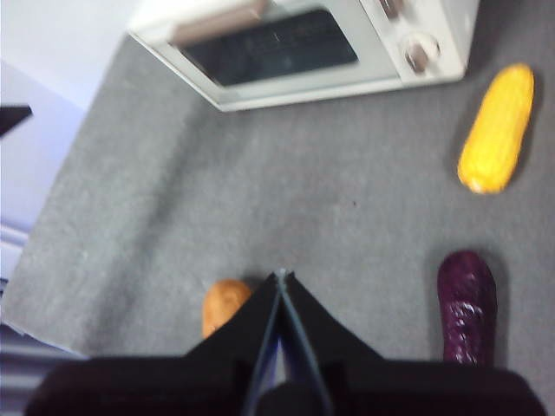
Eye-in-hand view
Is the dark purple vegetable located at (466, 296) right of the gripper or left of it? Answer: right
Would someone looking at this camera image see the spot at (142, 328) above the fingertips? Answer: no
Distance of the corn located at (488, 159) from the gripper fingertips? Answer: about 28.0 cm
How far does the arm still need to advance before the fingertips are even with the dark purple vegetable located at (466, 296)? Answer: about 14.3 cm
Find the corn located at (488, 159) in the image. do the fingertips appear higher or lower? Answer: lower
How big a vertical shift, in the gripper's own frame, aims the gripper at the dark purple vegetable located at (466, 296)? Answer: down by 10.3 cm
